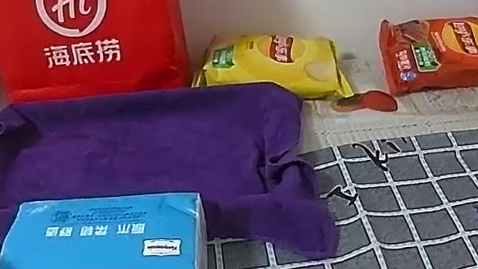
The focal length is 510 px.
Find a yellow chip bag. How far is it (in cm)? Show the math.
Location: (304, 66)
Edges: (203, 60), (341, 70)
Size in pixels = sqrt((341 - 203)^2 + (70 - 60)^2) = 138 px
True size ≈ 16.7 cm
Depth = focal length * true size / size in pixels = 510 * 16.7 / 138 = 61.7 cm
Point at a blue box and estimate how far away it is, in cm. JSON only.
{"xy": [145, 243], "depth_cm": 34.5}
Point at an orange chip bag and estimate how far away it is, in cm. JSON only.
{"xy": [426, 55], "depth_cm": 60.0}
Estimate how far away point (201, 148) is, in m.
0.529
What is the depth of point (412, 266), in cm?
37.4
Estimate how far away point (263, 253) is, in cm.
40.8
